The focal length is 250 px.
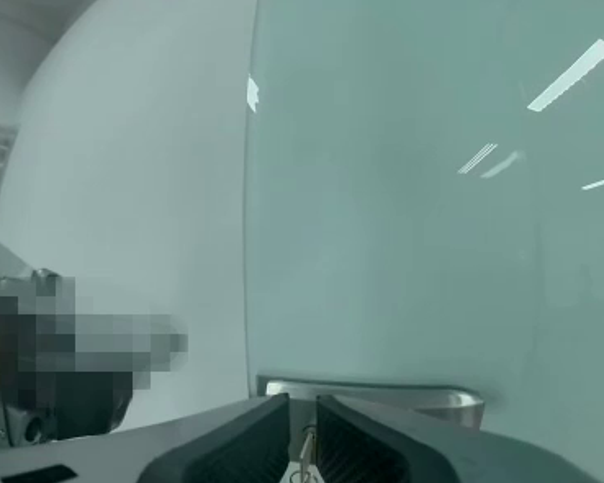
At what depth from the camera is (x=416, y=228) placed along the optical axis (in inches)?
6.83

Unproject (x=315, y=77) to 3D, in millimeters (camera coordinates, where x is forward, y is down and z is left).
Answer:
(205, -148, -12)

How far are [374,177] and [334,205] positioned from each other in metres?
0.037

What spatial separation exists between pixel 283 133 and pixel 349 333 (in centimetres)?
17.0

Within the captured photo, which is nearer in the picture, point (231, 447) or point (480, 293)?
point (231, 447)

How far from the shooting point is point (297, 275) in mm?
186

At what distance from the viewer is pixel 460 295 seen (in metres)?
0.163

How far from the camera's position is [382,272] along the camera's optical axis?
17.4 centimetres

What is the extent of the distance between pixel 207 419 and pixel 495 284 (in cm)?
20.5

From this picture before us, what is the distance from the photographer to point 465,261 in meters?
0.165

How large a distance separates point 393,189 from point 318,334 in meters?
0.125

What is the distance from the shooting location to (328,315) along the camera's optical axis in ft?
0.586

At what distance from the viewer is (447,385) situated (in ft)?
0.505

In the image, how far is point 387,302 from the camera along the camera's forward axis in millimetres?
171

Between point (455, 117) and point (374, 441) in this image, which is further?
point (455, 117)

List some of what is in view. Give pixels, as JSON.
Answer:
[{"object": "key", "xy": [305, 480]}]

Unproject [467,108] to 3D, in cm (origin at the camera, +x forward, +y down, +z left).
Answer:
(17.3, -11.3, -13.5)
